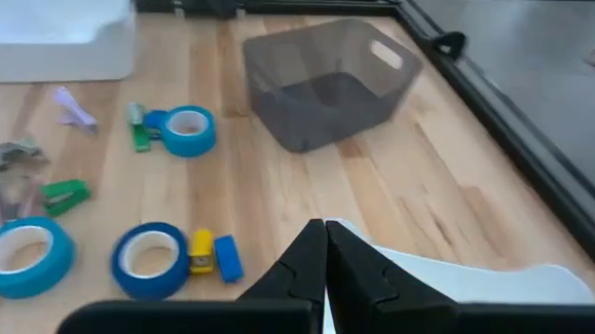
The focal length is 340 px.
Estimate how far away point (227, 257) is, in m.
0.284
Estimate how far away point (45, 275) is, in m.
0.259
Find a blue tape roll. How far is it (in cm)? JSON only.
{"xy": [22, 283], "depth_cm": 24.9}
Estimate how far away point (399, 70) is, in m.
0.447
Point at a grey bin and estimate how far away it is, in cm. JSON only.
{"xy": [330, 80], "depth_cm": 50.3}
